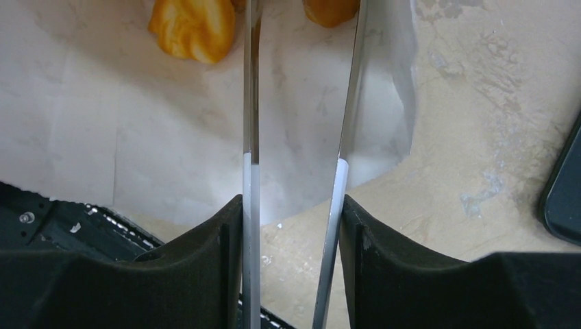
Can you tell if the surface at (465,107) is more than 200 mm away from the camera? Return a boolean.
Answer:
true
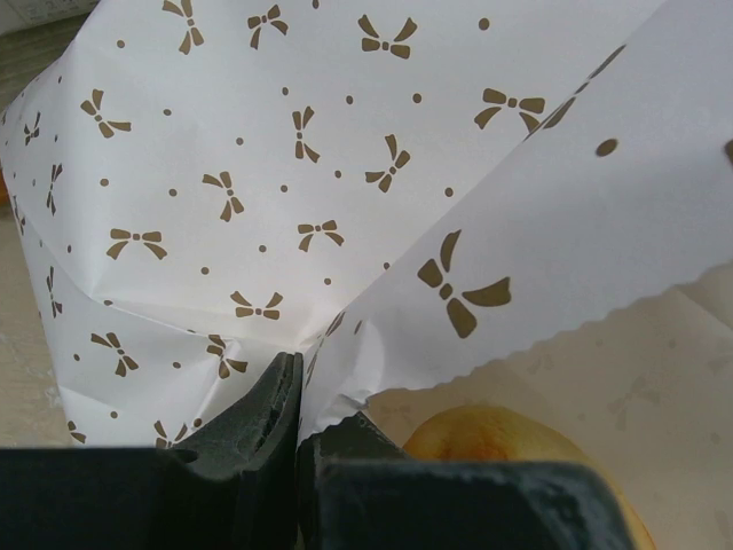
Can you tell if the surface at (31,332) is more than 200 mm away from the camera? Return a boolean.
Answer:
true
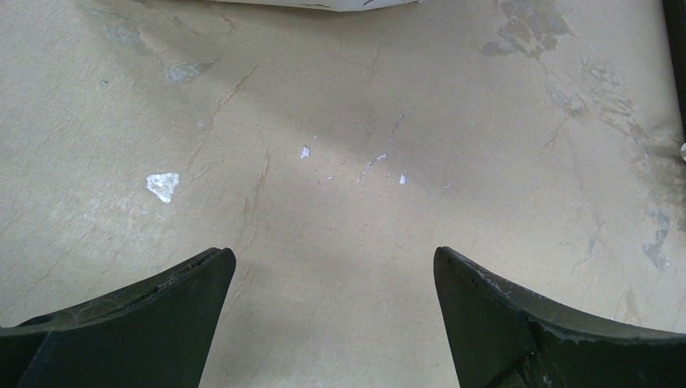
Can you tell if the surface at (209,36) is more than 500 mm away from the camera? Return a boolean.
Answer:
false
